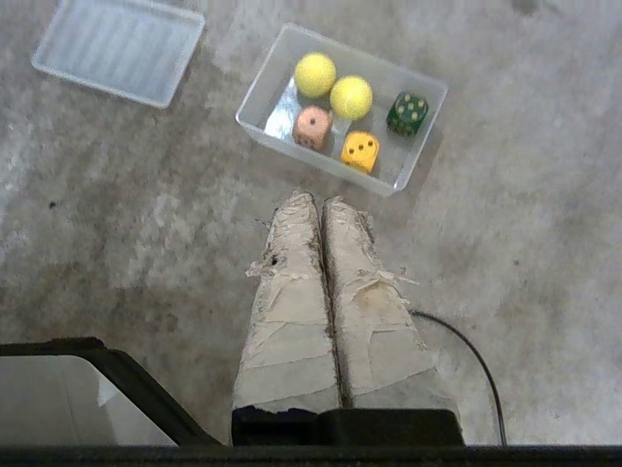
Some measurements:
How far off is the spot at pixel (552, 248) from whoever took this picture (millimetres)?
I'd estimate 649 mm.

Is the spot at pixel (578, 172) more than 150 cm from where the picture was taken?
No.

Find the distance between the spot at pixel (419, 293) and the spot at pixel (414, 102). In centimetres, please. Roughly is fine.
Roughly 28 cm.

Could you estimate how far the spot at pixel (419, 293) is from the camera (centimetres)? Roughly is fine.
Depth: 63 cm.

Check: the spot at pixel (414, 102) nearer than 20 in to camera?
No.

